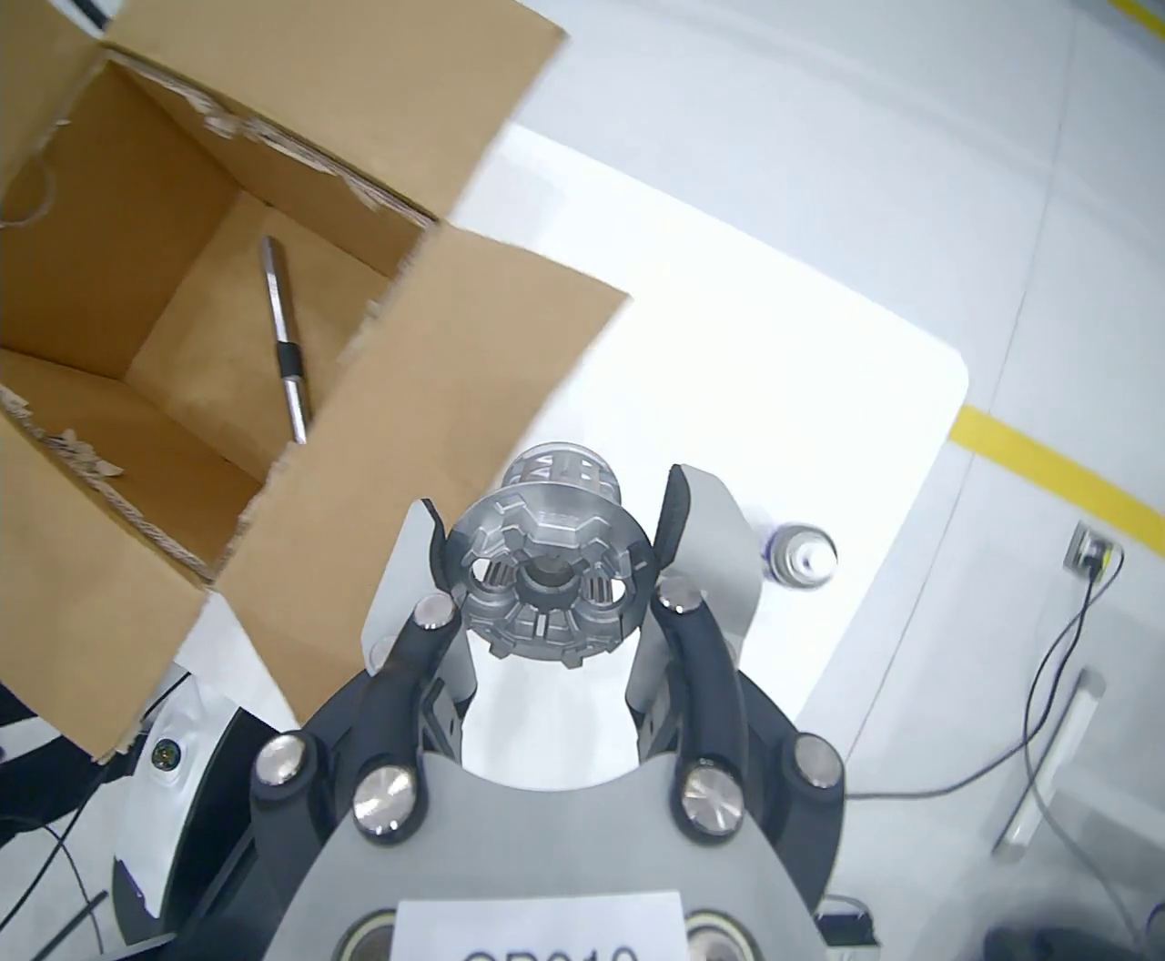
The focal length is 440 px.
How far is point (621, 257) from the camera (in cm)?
38.9
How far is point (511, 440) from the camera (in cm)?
21.3
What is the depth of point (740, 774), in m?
0.064
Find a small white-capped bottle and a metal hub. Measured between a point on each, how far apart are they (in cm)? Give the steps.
Small white-capped bottle: pixel (801, 554), depth ~ 26.7 cm
Metal hub: pixel (546, 593), depth ~ 11.9 cm
Difference in the image plane ~ 15.2 cm
Depth difference = 26.7 - 11.9 = 14.8 cm
Straight-line distance = sqrt(difference in the image plane**2 + depth difference**2) = sqrt(15.2**2 + 14.8**2) = 21.2 cm
